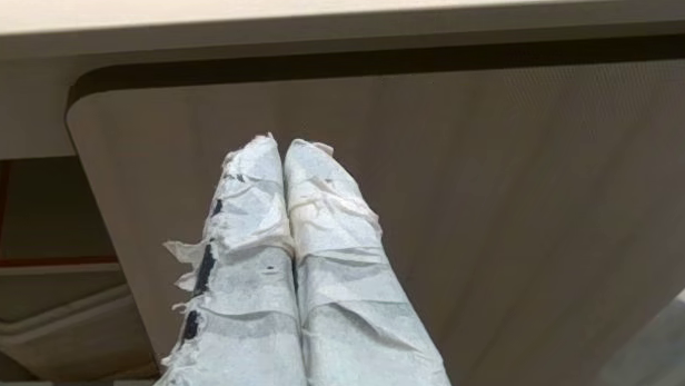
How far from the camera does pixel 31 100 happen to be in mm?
330

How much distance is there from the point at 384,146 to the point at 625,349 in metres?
0.475

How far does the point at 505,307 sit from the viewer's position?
0.576 metres

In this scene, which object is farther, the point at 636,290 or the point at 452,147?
the point at 636,290

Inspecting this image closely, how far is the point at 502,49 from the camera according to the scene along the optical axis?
0.344m

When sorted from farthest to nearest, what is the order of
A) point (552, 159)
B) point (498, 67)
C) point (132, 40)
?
point (552, 159)
point (498, 67)
point (132, 40)

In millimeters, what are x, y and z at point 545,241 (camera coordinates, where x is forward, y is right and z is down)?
(491, 127, 32)

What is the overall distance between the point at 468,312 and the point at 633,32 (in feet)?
0.925

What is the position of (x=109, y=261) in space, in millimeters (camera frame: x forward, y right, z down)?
(691, -231, 68)

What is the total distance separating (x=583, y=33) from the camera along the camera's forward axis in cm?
34.5

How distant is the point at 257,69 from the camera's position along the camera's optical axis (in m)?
0.327

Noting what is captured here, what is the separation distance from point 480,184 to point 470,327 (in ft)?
0.717

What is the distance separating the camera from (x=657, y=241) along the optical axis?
51.0 cm

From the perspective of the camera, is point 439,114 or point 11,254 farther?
point 11,254

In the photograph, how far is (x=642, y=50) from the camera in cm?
35.2

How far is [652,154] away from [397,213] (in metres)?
0.137

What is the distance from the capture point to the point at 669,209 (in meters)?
0.472
